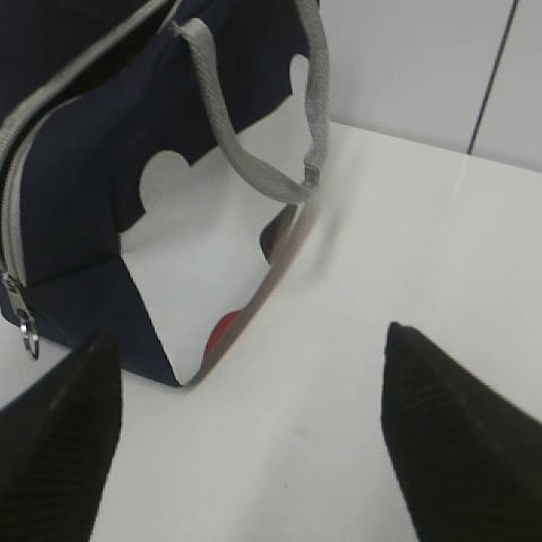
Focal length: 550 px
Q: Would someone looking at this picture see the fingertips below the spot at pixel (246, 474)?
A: No.
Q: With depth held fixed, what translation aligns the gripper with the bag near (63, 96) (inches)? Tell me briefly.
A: Translate 3.3 inches left and 1.2 inches up.
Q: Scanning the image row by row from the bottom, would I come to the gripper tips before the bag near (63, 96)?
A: Yes.
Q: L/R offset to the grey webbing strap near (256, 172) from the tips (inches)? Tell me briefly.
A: 0.3 inches right, more or less.
